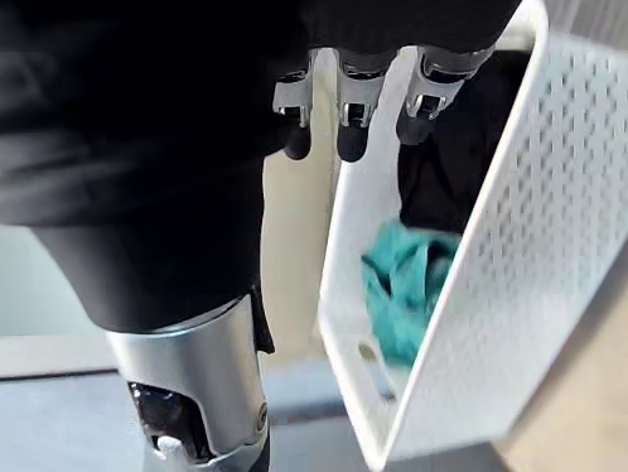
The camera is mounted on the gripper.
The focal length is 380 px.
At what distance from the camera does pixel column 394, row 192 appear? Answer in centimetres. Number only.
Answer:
42.7
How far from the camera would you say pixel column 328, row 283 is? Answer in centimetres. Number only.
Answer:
46.8
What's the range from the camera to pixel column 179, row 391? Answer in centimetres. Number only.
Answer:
6.3
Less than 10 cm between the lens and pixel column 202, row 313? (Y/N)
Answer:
Y.
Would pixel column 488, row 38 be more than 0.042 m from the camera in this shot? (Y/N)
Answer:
Y.
